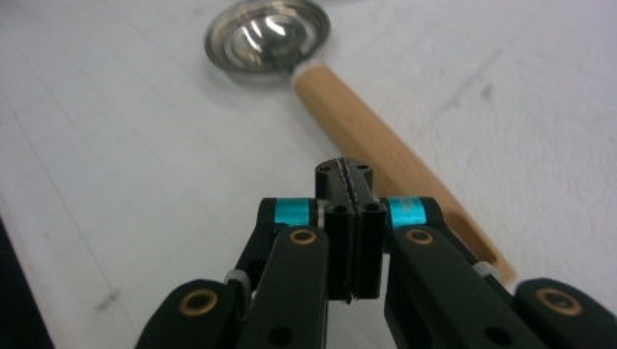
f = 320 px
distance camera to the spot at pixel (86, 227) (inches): 5.8
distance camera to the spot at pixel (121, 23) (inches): 9.1
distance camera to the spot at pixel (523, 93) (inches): 6.0
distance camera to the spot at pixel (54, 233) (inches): 5.8
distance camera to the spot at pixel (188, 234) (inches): 5.4
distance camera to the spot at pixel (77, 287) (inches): 5.2
